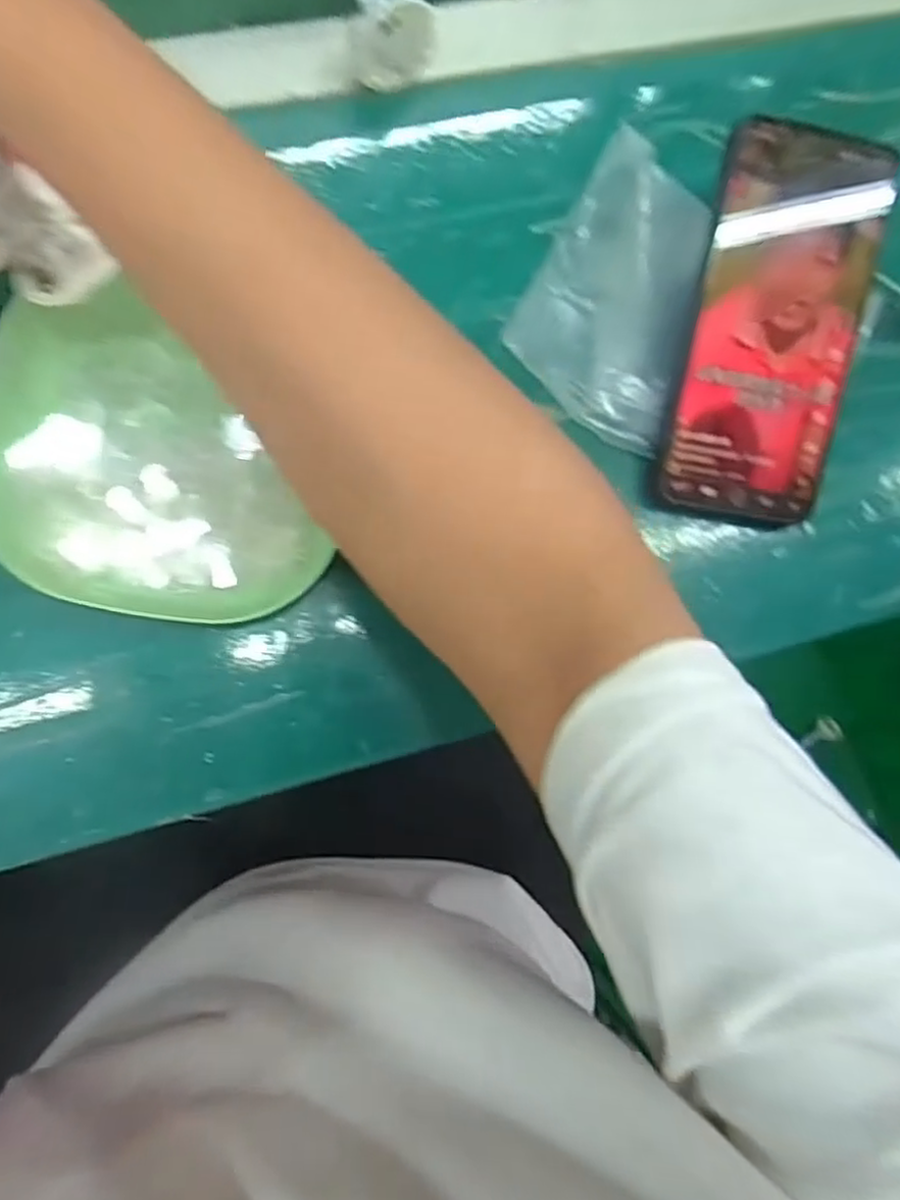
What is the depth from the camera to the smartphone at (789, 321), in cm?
31.2
